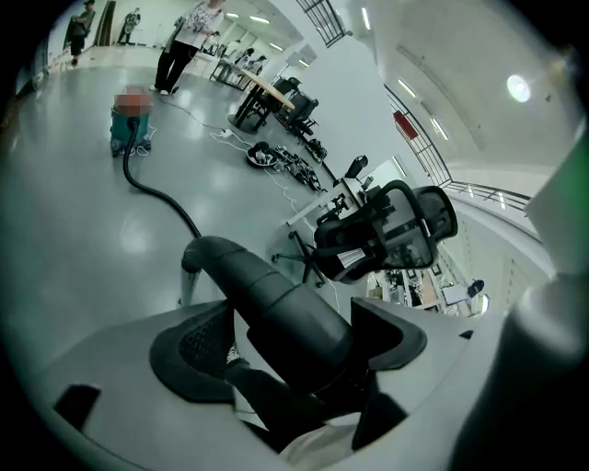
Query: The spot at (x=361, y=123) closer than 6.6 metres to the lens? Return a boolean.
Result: true
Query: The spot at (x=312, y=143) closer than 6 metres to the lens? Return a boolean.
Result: true
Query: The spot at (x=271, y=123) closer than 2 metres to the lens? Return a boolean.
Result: false
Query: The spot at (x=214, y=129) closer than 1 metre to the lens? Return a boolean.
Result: false
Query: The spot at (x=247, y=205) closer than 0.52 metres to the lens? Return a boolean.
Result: false
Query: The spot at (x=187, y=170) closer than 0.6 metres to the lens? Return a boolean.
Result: false
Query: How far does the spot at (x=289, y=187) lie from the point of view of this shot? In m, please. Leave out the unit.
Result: 1.98
